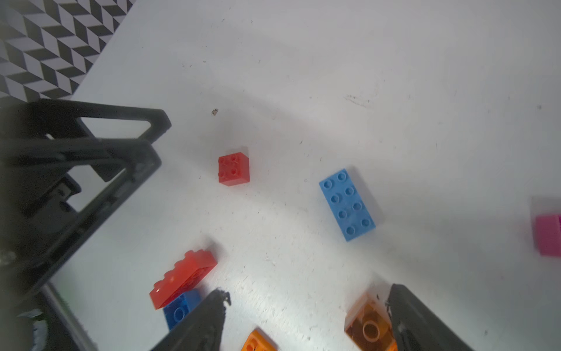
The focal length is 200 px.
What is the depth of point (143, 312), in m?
0.24
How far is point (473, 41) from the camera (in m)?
0.22
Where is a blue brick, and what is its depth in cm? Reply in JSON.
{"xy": [355, 222], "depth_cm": 19.0}
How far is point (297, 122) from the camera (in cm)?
24.6
